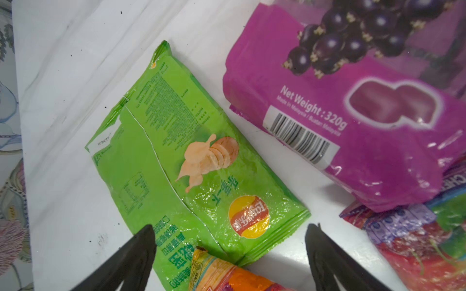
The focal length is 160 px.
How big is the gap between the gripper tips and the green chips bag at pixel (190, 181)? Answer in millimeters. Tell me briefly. Looks like 77 mm.
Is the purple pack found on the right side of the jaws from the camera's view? yes
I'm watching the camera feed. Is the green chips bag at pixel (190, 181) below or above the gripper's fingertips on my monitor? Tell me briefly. In the camera image, the green chips bag at pixel (190, 181) is above the gripper's fingertips.
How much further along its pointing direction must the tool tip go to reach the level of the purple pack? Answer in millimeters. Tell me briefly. About 17 mm.
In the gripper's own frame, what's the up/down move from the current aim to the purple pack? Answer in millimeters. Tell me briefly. Estimate: 58 mm up.
